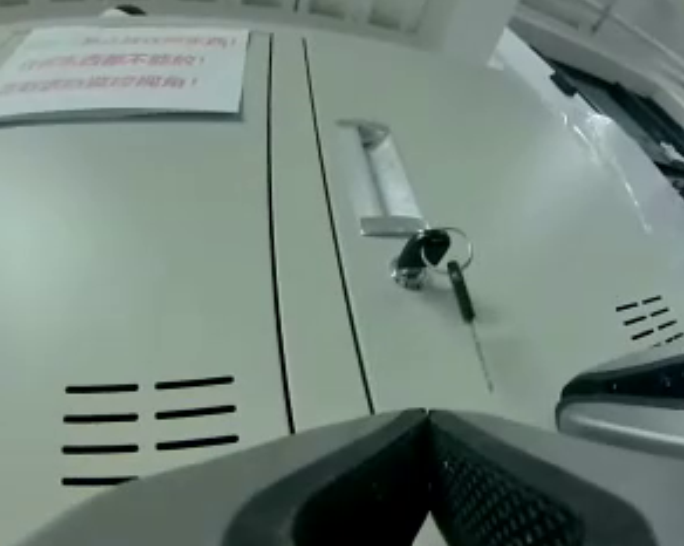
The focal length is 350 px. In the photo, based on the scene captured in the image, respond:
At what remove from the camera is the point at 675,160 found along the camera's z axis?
2.189 metres

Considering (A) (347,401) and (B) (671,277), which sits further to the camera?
(B) (671,277)

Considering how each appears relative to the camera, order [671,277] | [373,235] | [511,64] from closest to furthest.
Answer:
[373,235] → [671,277] → [511,64]

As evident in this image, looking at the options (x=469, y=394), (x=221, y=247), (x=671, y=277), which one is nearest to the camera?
(x=469, y=394)

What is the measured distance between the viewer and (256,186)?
19.2 cm

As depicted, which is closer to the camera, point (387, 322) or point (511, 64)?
point (387, 322)

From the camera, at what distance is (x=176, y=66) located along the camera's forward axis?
0.792 feet

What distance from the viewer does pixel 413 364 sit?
0.151 m

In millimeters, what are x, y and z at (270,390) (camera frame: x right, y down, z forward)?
(-28, 45, 136)

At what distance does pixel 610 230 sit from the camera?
0.778 feet

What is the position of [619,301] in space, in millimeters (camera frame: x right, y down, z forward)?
(184, 23, 192)

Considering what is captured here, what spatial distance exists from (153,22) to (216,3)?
1.126 m

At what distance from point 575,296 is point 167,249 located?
8.90 inches

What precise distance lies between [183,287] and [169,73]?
0.179 m

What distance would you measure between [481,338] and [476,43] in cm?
133.4

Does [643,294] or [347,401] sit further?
[643,294]

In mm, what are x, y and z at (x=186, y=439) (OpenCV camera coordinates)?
(-57, 59, 122)

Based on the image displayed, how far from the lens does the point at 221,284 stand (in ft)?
0.516

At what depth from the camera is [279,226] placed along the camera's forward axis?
0.591ft

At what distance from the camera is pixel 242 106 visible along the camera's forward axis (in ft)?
0.752

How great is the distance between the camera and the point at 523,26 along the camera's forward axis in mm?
2883

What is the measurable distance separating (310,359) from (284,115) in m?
0.168

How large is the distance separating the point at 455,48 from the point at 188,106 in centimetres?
123.6
